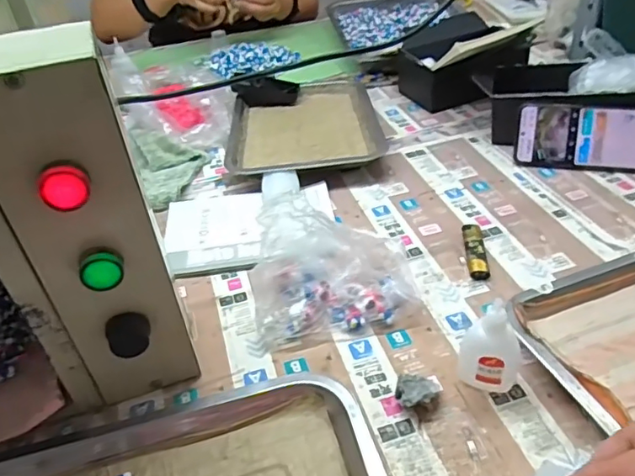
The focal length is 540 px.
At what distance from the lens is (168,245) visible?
0.60 m

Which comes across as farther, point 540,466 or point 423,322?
point 423,322

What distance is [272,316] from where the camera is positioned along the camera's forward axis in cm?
47.8

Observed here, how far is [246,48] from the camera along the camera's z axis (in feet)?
3.40

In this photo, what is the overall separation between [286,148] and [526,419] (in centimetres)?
46.7

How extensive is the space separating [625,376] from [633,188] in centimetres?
28.4

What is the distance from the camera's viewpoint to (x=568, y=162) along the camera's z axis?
670mm

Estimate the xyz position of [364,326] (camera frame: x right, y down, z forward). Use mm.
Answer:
(43, 82, 496)

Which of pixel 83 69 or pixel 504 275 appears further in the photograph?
pixel 504 275

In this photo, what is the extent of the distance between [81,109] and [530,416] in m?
0.38

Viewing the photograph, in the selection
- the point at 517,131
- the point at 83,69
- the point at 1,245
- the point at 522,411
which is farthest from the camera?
the point at 517,131

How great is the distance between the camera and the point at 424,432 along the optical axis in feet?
1.35

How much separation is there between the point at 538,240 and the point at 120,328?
1.403 ft

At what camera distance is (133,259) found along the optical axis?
1.256 feet

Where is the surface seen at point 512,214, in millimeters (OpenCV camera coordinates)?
(223, -27, 617)

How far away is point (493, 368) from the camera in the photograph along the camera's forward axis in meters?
0.42

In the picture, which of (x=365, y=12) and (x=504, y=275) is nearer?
(x=504, y=275)

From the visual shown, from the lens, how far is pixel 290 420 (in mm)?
421

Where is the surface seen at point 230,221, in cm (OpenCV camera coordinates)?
(-10.3, -1.9, 63.9)

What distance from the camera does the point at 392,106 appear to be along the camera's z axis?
0.84 m

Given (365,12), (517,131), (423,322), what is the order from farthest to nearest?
(365,12) > (517,131) > (423,322)

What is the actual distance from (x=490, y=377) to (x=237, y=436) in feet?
0.67

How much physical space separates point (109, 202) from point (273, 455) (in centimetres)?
21.7
